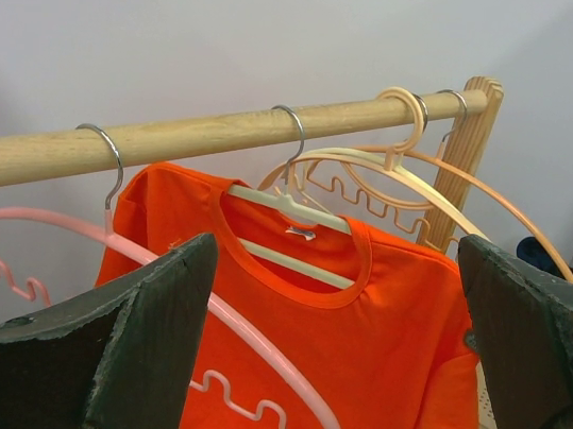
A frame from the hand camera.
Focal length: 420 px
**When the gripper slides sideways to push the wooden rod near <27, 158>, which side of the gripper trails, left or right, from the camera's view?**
right

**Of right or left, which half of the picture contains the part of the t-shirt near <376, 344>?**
right

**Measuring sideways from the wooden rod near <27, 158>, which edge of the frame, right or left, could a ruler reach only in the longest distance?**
right

